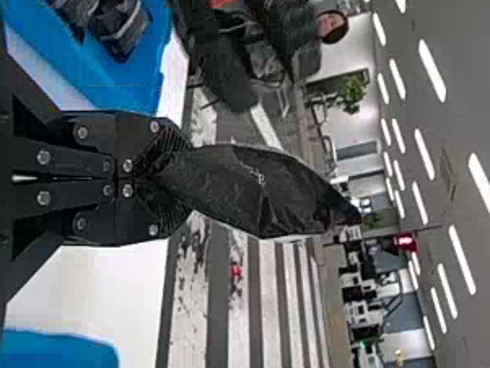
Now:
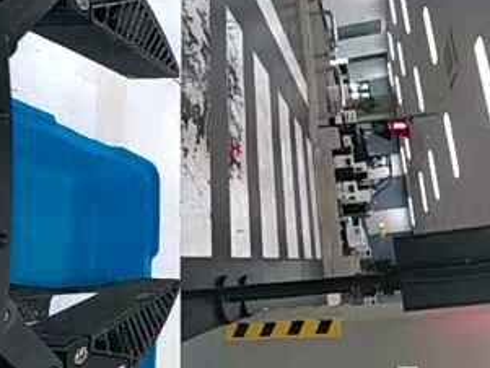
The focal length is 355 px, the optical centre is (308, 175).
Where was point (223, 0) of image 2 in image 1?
[230, 133]
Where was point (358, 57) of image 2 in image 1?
[358, 175]
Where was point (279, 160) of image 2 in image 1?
[282, 284]
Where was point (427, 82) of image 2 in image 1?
[427, 195]
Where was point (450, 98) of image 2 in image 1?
[452, 210]
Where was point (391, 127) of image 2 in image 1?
[397, 242]
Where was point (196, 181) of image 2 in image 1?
[191, 316]
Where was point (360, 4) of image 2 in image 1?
[355, 129]
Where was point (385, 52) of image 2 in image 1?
[382, 170]
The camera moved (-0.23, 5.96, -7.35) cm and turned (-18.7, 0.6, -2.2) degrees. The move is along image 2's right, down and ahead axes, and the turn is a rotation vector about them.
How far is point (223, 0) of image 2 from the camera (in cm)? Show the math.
Same point in image 1: (230, 133)
Lens distortion: small
Corrected for the turn = (230, 133) rotated by (18.7, -0.6, 2.2) degrees = (222, 2)
Shift in y = 2 − 0 = 2 px, too small to triangulate
Estimated depth ≈ 319.9 cm
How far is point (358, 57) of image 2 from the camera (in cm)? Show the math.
Same point in image 1: (358, 175)
Lens distortion: small
Corrected for the turn = (358, 175) rotated by (18.7, -0.6, 2.2) degrees = (359, 57)
Shift in x = 359 − 358 = 1 px, too small to triangulate
Estimated depth ≈ 1063.9 cm
